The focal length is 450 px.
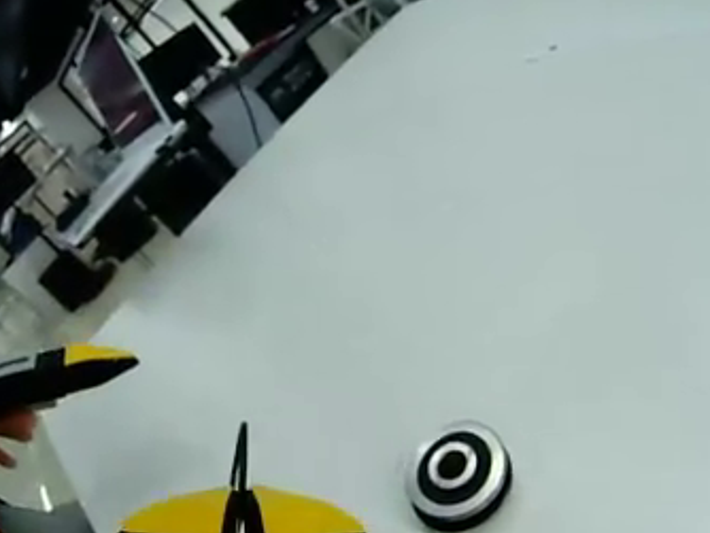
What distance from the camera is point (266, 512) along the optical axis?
0.085 metres

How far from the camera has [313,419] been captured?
24.3 centimetres

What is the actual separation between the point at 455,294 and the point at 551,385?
0.290 ft

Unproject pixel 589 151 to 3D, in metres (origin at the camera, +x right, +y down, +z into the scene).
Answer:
(0.171, -0.077, 0.281)

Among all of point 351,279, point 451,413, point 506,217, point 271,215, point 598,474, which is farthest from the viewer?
point 271,215

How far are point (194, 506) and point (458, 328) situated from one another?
0.602ft

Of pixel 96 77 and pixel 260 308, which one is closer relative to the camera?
pixel 260 308

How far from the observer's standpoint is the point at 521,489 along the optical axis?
15.8cm

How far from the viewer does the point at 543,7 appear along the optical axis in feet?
1.723

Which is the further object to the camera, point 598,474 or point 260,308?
point 260,308

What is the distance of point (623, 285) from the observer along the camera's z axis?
200mm

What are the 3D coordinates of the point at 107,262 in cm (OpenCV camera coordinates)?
(-208.0, -3.5, 339.5)

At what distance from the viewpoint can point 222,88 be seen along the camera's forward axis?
1.989 meters

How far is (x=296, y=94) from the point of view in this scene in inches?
84.01

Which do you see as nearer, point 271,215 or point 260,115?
point 271,215

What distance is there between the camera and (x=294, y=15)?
2757 millimetres

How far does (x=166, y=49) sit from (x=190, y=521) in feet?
9.462

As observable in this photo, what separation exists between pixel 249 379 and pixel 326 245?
0.133m

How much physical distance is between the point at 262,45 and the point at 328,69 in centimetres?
49.9

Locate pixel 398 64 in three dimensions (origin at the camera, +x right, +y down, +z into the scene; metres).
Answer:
(0.081, -0.312, 0.656)

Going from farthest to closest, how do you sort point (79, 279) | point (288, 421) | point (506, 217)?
point (79, 279)
point (506, 217)
point (288, 421)

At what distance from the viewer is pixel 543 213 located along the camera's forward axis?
10.54 inches

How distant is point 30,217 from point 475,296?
3.954m
